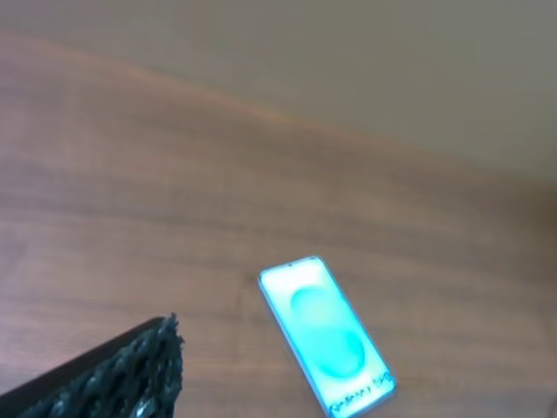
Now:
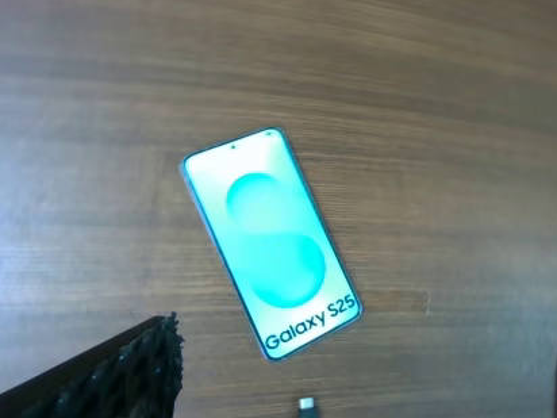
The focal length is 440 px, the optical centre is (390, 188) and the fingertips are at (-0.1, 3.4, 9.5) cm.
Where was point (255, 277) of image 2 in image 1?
[316, 356]
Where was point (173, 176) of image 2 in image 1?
[250, 287]
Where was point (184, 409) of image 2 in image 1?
out of view
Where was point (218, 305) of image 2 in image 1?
[289, 379]
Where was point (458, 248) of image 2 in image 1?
[455, 347]
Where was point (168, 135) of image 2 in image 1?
[245, 262]
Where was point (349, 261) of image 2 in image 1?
[381, 350]
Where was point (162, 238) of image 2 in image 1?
[245, 330]
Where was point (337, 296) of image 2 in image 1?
[378, 373]
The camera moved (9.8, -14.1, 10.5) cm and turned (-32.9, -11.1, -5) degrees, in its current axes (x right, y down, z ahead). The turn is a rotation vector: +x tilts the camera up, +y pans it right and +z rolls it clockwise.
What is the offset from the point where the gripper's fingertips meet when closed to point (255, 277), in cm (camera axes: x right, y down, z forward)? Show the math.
Same point in image 1: (316, 356)
Lens distortion: small
Without the rotation = (316, 356) rotated by (32.9, 11.1, 5) degrees = (403, 91)
Shift in y = 91 − 277 = -186 px
Pixels from centre = 91 − 188 = -97 px
Depth = (focal length × move down − pixels from centre × move ahead) / shift = (440 × (-14.1) − (-97) × 10.5) / (-186) = (-6204 − (-1018.5)) / (-186) = -5185.5 / (-186) = 27.9 cm
Right of the camera = (x − centre x) × depth / focal length = (255 − 390) × 27.9 / 440 = -8.6 cm
Down from the camera = (y − centre y) × depth / focal length = (277 − 188) × 27.9 / 440 = 5.6 cm
From the fingertips = (right, down, depth) − fingertips = (-8.6, 5.6, 27.9) − (-0.1, 3.4, 9.5) = (-8.5, 2.2, 18.4) cm
Between the fingers? no
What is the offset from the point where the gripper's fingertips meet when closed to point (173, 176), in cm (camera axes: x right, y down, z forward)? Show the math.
Same point in image 1: (250, 287)
Lens distortion: small
Without the rotation = (250, 287) rotated by (32.9, 11.1, 5) degrees = (341, 17)
Shift in x = 341 − 173 = 168 px
Pixels from centre = 341 − 390 = -49 px
Depth = (focal length × move right − pixels from centre × move ahead) / shift = (440 × 9.8 − (-49) × 10.5) / 168 = (4312 − (-514.5)) / 168 = 4826.5 / 168 = 28.7 cm
Right of the camera = (x − centre x) × depth / focal length = (173 − 390) × 28.7 / 440 = -14.2 cm
Down from the camera = (y − centre y) × depth / focal length = (176 − 188) × 28.7 / 440 = -0.8 cm
From the fingertips = (right, down, depth) − fingertips = (-14.2, -0.8, 28.7) − (-0.1, 3.4, 9.5) = (-14.1, -4.2, 19.2) cm
Between the fingers? no
